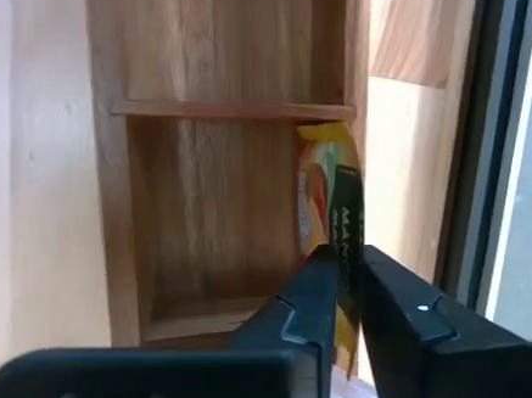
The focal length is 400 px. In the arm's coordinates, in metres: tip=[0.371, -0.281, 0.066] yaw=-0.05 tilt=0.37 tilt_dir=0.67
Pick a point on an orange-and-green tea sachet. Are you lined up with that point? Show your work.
Orange-and-green tea sachet: pixel (330, 195)
Spot straight below the gripper: (299, 223)
Gap right in the image: about -0.007 m, after correcting for the viewing angle (in raw pixels, the point is right of the landing spot)
Gap up in the image: about 0.020 m
Image right, in the arm's axes = (cos(yaw), sin(yaw)) = (cos(-0.05), sin(-0.05)) = (0.999, -0.050)
Image up, in the arm's axes = (-sin(yaw), cos(yaw)) = (0.050, 0.999)
Move = gap right * image right + gap up * image up = -0.007 * (0.999, -0.050) + 0.020 * (0.050, 0.999) = (-0.006, 0.020) m
New position = tip + move = (0.371, -0.281) + (-0.006, 0.020) = (0.365, -0.261) m
Distance to move = sqrt((-0.006)^2 + 0.020^2) = 0.021 m
Lined up (within 0.02 m)? 0.021 >= 0.02, so no
